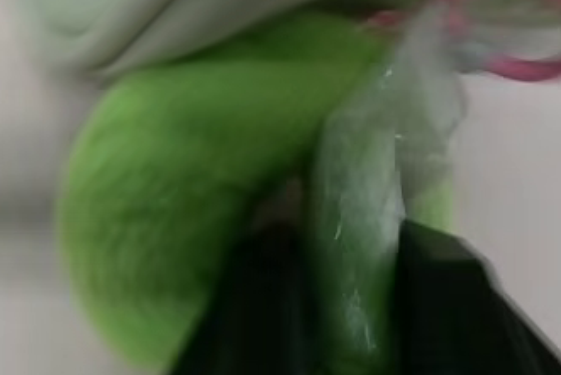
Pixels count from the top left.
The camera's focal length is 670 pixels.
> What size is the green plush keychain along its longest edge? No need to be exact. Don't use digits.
five centimetres
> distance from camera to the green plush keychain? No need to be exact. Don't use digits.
eight centimetres
